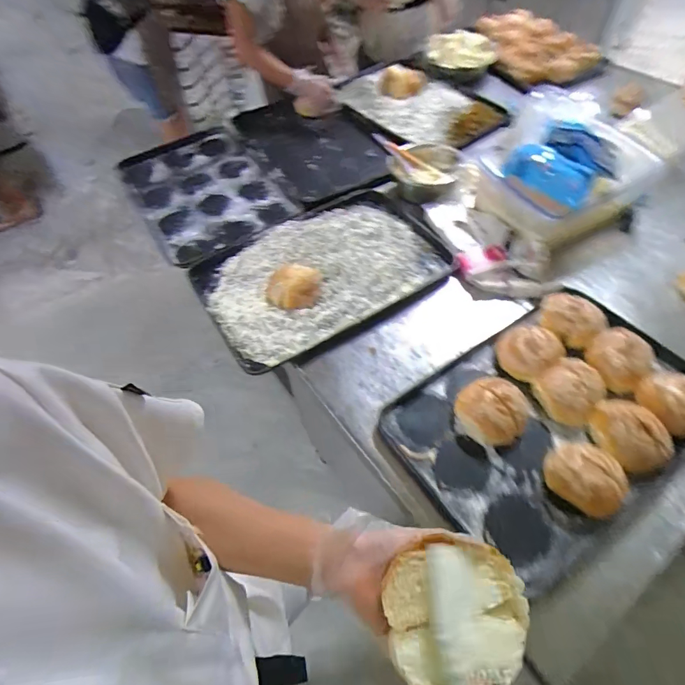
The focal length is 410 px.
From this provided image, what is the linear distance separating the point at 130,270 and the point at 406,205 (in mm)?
1488

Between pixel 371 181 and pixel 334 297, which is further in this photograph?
pixel 371 181

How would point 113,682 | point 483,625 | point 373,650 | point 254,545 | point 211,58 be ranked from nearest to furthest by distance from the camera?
point 113,682 → point 483,625 → point 254,545 → point 373,650 → point 211,58

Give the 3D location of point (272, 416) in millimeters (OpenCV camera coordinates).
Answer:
(-272, 284, 1597)

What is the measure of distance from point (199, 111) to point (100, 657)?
260.8 centimetres

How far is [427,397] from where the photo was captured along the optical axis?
846mm

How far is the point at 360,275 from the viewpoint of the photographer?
1.012 m

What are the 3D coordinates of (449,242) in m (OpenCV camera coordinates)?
(0.269, -0.250, 1.036)

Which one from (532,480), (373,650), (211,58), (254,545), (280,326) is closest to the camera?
(254,545)

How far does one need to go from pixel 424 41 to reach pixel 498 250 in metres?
1.164

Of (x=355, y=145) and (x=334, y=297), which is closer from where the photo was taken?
(x=334, y=297)

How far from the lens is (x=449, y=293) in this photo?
97.1 centimetres

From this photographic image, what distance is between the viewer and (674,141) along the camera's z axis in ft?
3.845

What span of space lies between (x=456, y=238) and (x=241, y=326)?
579mm

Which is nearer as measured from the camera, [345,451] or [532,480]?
[532,480]

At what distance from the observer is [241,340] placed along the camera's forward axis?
0.912m

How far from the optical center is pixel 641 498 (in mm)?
704

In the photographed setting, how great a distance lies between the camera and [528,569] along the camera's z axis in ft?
2.148

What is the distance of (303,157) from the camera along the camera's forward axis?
130.6 cm

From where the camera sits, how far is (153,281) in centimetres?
195.7

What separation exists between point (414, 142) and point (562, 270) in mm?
597

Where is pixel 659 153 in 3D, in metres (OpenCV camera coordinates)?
(0.894, -0.534, 1.169)

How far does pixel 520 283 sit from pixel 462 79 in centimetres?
89.7
